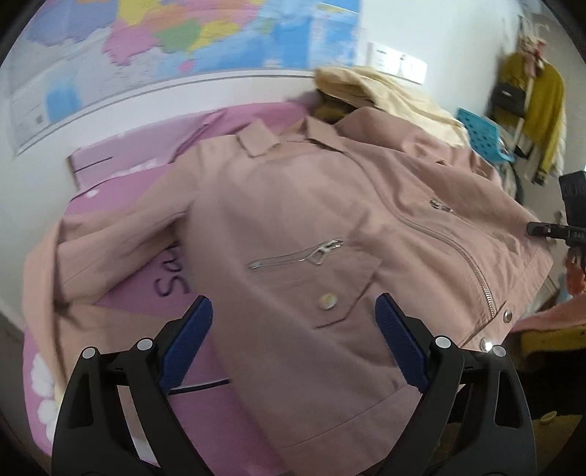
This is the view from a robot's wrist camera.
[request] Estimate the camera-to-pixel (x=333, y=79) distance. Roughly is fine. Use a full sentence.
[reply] Pixel (x=333, y=79) is at a depth of 376 millimeters.
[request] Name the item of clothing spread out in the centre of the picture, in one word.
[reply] Jacket
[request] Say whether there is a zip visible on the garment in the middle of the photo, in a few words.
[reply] Yes, there is.
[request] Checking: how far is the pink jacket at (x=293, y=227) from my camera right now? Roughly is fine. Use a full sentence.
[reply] The distance from the camera to the pink jacket at (x=293, y=227) is 259 millimeters.
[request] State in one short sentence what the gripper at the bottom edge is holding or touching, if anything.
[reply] The gripper doesn't appear to be holding anything.
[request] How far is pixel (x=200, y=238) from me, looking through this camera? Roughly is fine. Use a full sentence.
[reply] The estimated depth of pixel (x=200, y=238) from the camera is 227 millimeters.
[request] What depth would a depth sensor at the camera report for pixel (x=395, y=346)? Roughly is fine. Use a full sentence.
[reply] From the lens, pixel (x=395, y=346) is about 80 millimeters away.
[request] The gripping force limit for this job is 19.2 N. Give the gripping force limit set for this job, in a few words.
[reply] 19.2 N
